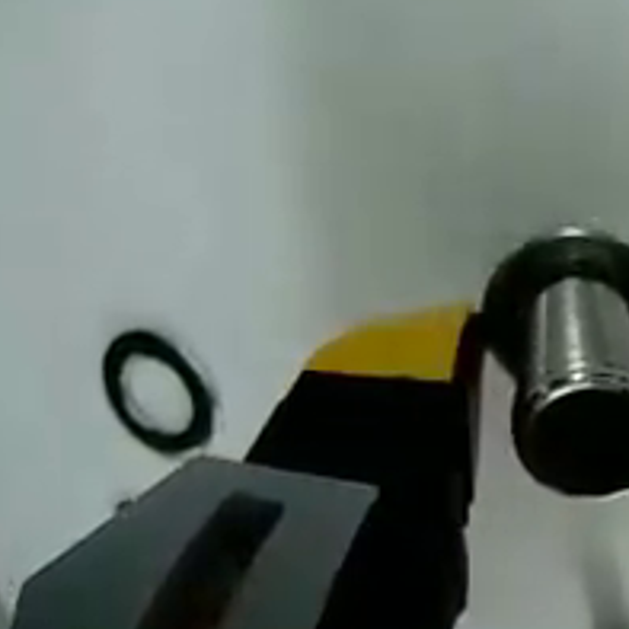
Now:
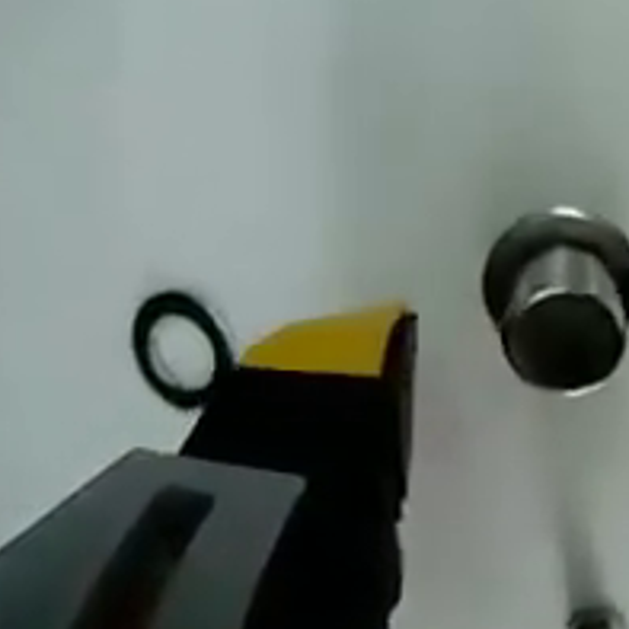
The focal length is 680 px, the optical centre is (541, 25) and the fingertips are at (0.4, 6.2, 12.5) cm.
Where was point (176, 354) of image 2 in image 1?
[150, 396]
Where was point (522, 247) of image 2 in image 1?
[530, 278]
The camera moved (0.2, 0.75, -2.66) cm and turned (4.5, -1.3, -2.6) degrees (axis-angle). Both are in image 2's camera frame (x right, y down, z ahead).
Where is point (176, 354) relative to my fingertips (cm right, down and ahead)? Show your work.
Same point in image 1: (150, 396)
Lens distortion: too large to triangulate
Depth by eye ≈ 15.5 cm
Right of the camera ≈ -10.3 cm
Down from the camera ≈ 9.3 cm
Offset = (right, down, depth) - fingertips = (-10.3, 9.3, 15.5) - (0.4, 6.2, 12.5) = (-10.7, 3.1, 3.0) cm
Between the fingers? no
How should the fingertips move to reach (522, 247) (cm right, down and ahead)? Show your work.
Same point in image 1: (530, 278)
Lens distortion: small
With the camera's turn undone = (530, 278) rotated by (-4.5, 1.3, 2.6) degrees = (532, 340)
Disparity in y = 340 - 247 = 93 px
Pixels from centre = 340 - 25 = 315 px
Depth = (focal length * move down - pixels from centre * move ahead) / disparity = (680 * 0.75 - 315 * (-2.66)) / 93 = (510 - (-837.9)) / 93 = 1347.9 / 93 = 14.5 cm
Right of the camera ≈ -0.4 cm
Down from the camera ≈ 4.9 cm
Offset = (right, down, depth) - fingertips = (-0.4, 4.9, 14.5) - (0.4, 6.2, 12.5) = (-0.8, -1.3, 2.0) cm
Between the fingers? no
